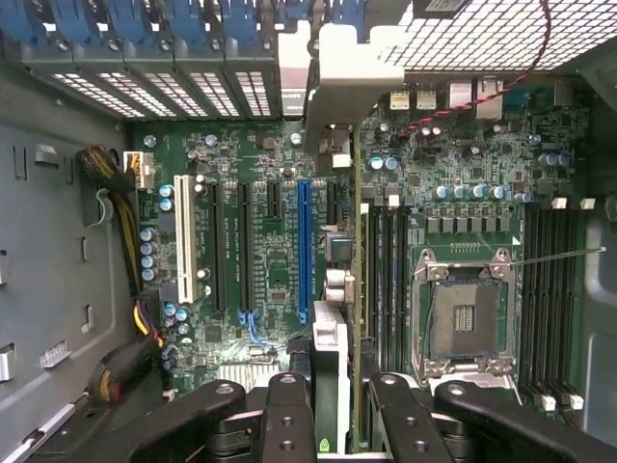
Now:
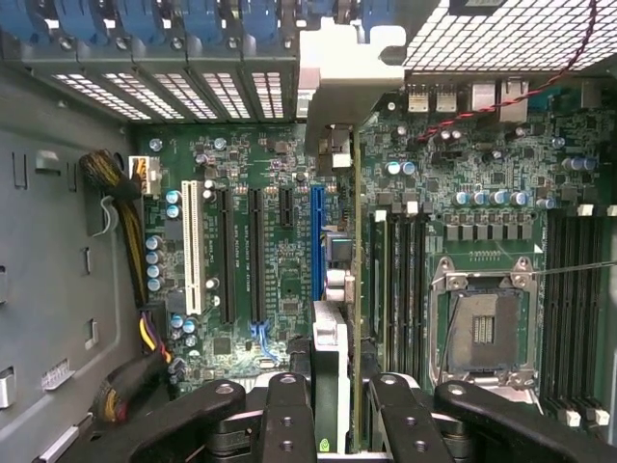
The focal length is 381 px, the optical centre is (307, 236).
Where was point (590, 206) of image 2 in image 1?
[564, 200]
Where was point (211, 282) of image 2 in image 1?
[202, 272]
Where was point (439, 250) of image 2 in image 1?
[420, 242]
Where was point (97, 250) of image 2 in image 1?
[93, 240]
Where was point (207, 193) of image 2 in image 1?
[199, 187]
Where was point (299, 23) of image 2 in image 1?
[277, 26]
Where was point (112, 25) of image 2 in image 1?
[105, 28]
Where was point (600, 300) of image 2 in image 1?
[575, 289]
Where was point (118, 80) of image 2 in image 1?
[111, 79]
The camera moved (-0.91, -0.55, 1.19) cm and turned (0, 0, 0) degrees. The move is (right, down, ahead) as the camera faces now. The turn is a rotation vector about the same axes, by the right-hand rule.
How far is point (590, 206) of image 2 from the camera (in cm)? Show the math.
In image 1: (564, 200)
Lens distortion: small
With the camera's turn undone = (564, 200) rotated by (0, 0, 0) degrees = (564, 200)
Shift in x = 564 - 590 = -26 px
Pixels from centre = 564 - 307 = 257 px
Depth = (focal length × move right - pixels from centre × move ahead) / shift = (381 × (-0.91) - 257 × 1.19) / (-26) = (-346.71 - 305.83) / (-26) = -652.54 / (-26) = 25.1 cm
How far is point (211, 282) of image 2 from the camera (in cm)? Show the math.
In image 1: (202, 272)
Lens distortion: small
With the camera's turn undone = (202, 272) rotated by (0, 0, 0) degrees = (202, 272)
Shift in y = 272 - 282 = -10 px
Pixels from centre = 272 - 236 = 36 px
Depth = (focal length × move down - pixels from centre × move ahead) / shift = (381 × (-0.55) - 36 × 1.19) / (-10) = (-209.55 - 42.84) / (-10) = -252.39 / (-10) = 25.2 cm
